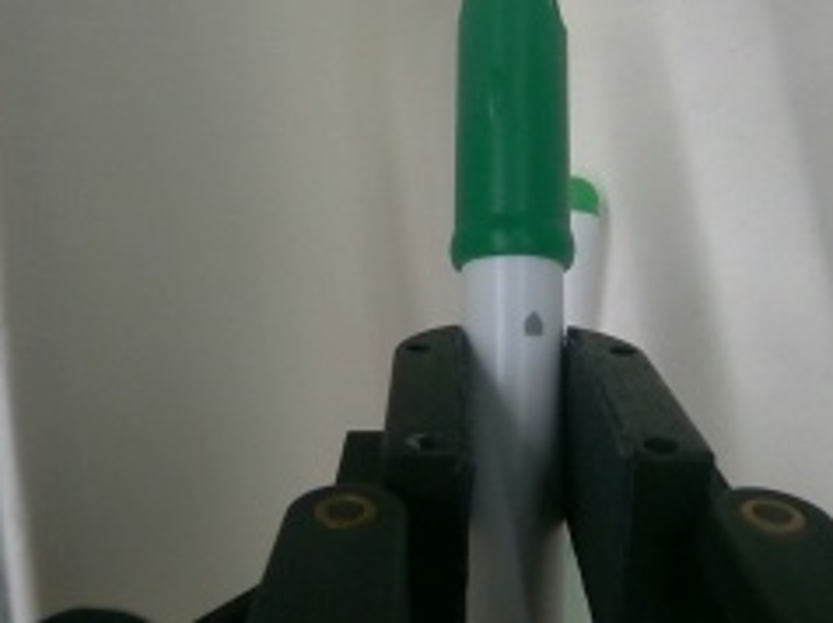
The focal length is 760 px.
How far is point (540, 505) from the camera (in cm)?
9.5
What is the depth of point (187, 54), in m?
0.104
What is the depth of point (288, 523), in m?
0.070
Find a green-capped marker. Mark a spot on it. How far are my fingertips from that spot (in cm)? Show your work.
Where the fingertips would meet: at (497, 377), depth ≈ 11.2 cm
Green-capped marker: at (512, 29), depth ≈ 10.9 cm
Forward = object depth − fingertip depth = 10.9 − 11.2 = -0.3 cm
Right of the fingertips ≈ 0.2 cm
Down from the fingertips ≈ -5.0 cm
Total distance = √(forward² + right² + down²) = √((-0.3)² + 0.2² + (-5.0)²) = 5.0 cm
